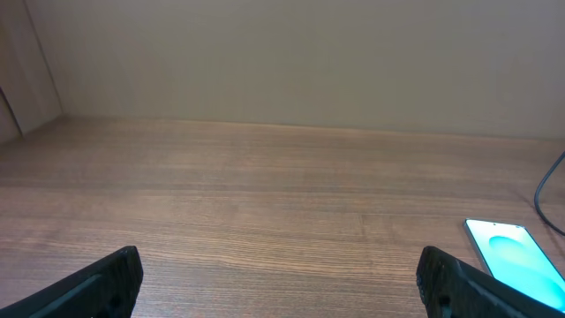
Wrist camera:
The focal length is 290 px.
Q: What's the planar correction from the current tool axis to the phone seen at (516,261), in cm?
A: 25.5 centimeters to the right, 16.3 centimeters down
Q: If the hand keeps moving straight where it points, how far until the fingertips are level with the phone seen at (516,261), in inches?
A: 6.2 inches
